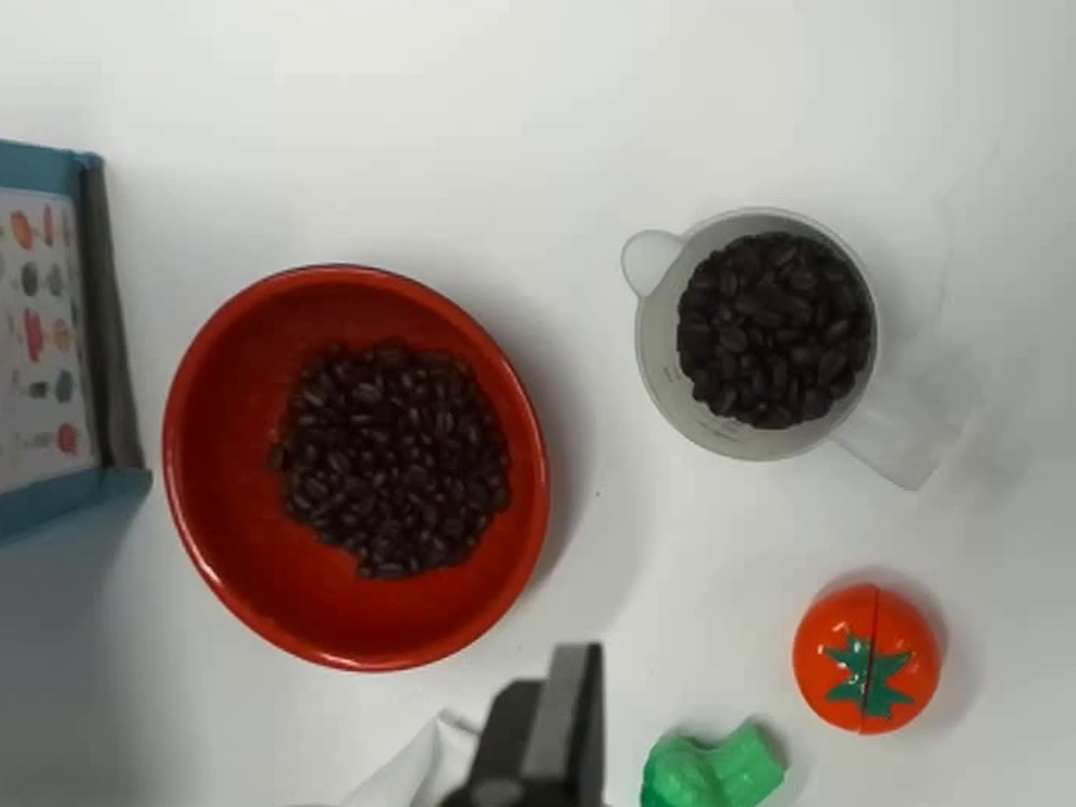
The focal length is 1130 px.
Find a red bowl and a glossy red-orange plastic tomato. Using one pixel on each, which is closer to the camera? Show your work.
Red bowl: at (224, 462), depth ≈ 48.3 cm
Glossy red-orange plastic tomato: at (835, 648), depth ≈ 43.9 cm
Comparison: 43.9 < 48.3
Answer: glossy red-orange plastic tomato
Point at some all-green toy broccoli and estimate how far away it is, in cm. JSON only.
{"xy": [692, 795], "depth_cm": 46.0}
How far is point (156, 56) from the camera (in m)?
0.48
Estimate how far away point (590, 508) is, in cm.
49.1
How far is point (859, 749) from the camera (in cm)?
49.6
